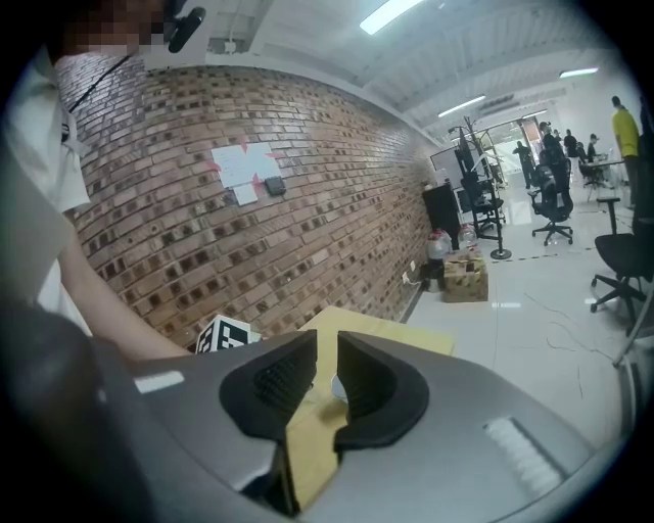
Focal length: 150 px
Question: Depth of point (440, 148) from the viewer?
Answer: 11.5 feet

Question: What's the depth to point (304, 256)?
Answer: 2.5 feet

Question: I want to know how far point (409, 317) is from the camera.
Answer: 4.5 feet

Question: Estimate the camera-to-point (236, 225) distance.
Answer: 1.9 feet

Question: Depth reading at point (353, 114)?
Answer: 3.9 feet

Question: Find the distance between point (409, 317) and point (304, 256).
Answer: 4.2 feet

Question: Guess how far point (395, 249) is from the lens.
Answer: 4.3 feet

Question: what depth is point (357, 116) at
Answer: 4.1 feet

